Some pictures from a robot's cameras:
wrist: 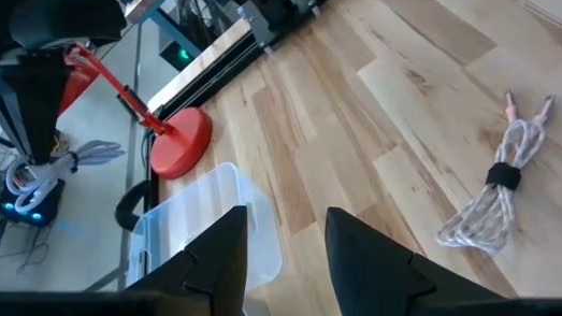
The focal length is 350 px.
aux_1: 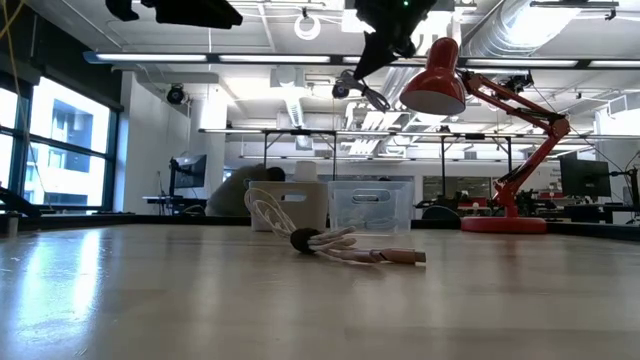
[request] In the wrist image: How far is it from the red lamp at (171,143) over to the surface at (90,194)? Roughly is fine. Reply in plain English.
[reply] The distance of the red lamp at (171,143) from the surface at (90,194) is about 293cm.
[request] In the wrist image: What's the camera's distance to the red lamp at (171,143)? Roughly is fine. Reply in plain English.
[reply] The distance between the camera and the red lamp at (171,143) comes out to 67cm.
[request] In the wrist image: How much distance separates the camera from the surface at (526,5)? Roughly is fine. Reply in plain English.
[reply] The surface at (526,5) is at a depth of 40cm.
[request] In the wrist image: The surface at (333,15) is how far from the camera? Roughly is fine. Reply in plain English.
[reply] The range from the camera to the surface at (333,15) is 61cm.
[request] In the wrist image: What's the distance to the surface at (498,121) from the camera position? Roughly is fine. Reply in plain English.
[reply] The surface at (498,121) lies at roughly 36cm from the camera.
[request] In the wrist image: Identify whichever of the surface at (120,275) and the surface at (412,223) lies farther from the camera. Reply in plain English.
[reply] Between the surface at (120,275) and the surface at (412,223), the object deeper in the scene is the surface at (120,275).
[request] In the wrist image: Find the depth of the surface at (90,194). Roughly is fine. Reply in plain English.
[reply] Along the camera's viewing axis, the surface at (90,194) is 312cm out.
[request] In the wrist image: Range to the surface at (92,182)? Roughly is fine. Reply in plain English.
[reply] The camera is separated from the surface at (92,182) by 321cm.
